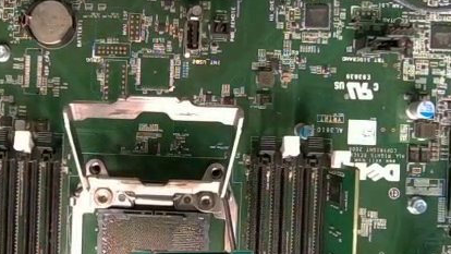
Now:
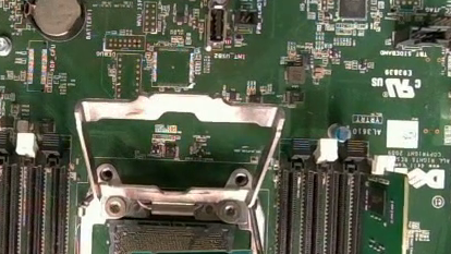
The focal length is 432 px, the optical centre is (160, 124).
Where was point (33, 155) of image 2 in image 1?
[29, 151]
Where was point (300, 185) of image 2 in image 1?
[269, 178]
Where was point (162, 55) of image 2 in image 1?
[146, 61]
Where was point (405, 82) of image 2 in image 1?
[365, 85]
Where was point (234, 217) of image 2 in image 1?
[209, 207]
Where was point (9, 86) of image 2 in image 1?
[8, 89]
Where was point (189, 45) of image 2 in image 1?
[169, 52]
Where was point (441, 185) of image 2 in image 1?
[397, 178]
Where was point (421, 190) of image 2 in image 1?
[378, 182]
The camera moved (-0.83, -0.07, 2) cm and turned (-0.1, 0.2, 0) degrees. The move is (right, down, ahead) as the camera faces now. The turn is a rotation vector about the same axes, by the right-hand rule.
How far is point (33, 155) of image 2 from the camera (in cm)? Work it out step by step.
Same point in image 1: (29, 151)
Lens distortion: small
Without the rotation = (29, 151) rotated by (0.1, -0.2, 0) degrees = (27, 150)
Shift in x = 27 − 33 = -6 px, too small to triangulate
Estimated depth ≈ 16.7 cm
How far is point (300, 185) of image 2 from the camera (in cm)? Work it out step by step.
Same point in image 1: (269, 178)
Lens distortion: small
Without the rotation = (269, 178) rotated by (0.1, -0.2, 0) degrees = (267, 177)
Shift in x = 267 − 300 = -33 px
Pixels from centre = 267 − 160 = 107 px
Depth = (focal length × move right − pixels from centre × move ahead) / shift = (432 × (-0.83) − 107 × 2) / (-33) = (-358.56 − 214) / (-33) = -572.56 / (-33) = 17.4 cm
